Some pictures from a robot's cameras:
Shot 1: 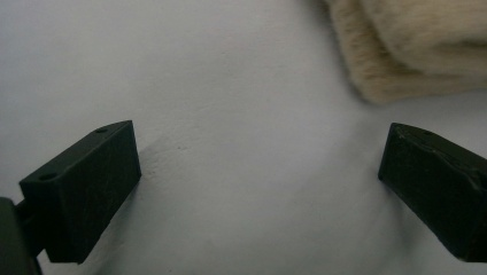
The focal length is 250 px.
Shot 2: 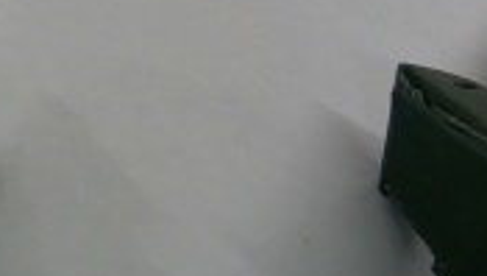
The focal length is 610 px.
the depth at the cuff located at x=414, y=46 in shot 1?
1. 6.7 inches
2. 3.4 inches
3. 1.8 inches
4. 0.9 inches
2
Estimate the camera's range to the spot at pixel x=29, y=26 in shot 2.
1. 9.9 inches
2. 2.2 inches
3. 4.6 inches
3
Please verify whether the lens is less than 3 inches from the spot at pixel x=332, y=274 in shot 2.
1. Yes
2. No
2
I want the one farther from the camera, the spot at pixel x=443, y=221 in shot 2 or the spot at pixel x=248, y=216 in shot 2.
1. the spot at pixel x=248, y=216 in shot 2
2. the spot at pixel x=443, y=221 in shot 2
1
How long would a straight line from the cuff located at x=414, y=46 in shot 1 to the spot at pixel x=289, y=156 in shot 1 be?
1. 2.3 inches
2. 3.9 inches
1
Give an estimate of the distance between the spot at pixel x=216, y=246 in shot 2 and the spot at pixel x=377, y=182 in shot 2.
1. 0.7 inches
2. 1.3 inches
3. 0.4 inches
2
